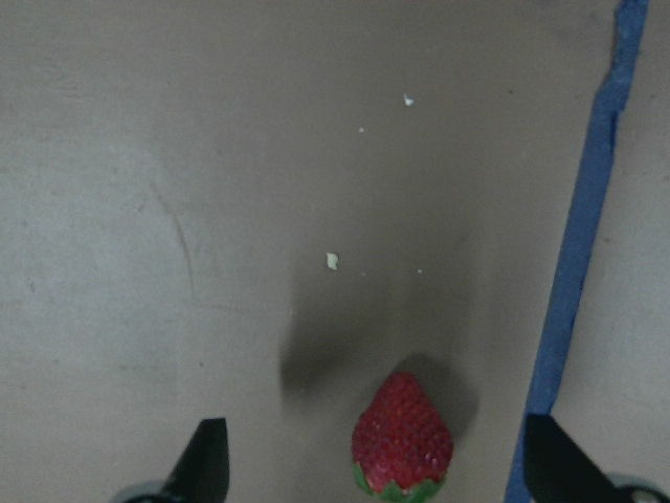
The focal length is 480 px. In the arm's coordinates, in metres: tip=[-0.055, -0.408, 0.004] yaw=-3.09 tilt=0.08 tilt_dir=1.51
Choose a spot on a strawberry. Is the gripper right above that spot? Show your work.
Strawberry: at (401, 440)
Spot straight below the gripper: (374, 430)
Gap right in the image ≈ 0.007 m
Gap up in the image ≈ 0.005 m (measured in the arm's xy plane; from this camera angle, the point appears below the landing spot)
Image right, in the arm's axes = (cos(yaw), sin(yaw)) = (cos(-3.09), sin(-3.09)) = (-0.999, -0.052)
Image up, in the arm's axes = (-sin(yaw), cos(yaw)) = (0.052, -0.999)
Move = gap right · image right + gap up · image up = 0.007 · (-0.999, -0.052) + 0.005 · (0.052, -0.999) = (-0.007, -0.005) m
New position = tip + move = (-0.055, -0.408) + (-0.007, -0.005) = (-0.062, -0.413) m
Length of the move = √((-0.007)² + (-0.005)²) = 0.009 m
Lined up (within 0.02 m)? 0.009 < 0.02, so yes
